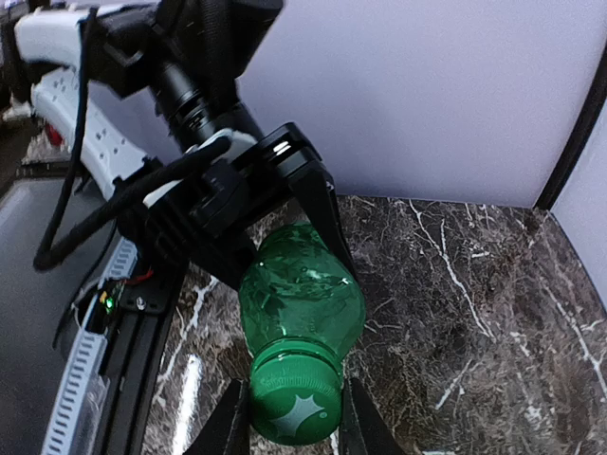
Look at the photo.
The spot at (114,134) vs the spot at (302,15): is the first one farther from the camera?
no

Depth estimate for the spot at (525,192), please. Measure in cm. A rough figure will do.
60 cm, roughly.

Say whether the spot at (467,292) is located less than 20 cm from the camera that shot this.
no

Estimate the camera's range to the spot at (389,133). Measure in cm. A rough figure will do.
The spot at (389,133) sits about 52 cm away.

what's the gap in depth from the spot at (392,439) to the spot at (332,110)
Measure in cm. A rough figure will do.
44 cm farther.

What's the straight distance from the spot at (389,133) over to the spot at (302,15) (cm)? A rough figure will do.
I'd say 24 cm.

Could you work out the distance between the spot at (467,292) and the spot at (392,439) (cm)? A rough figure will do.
Estimated: 43 cm.

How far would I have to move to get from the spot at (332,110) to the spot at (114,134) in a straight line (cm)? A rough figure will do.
Approximately 33 cm.

